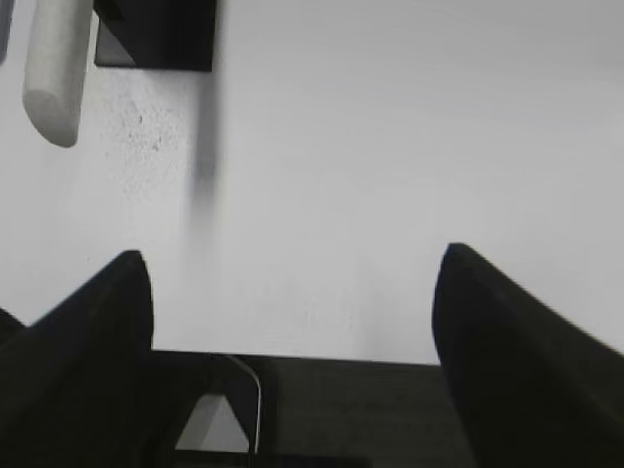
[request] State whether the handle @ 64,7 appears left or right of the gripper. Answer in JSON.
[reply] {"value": "left"}
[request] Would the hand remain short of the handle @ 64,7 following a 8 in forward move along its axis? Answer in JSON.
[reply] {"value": false}
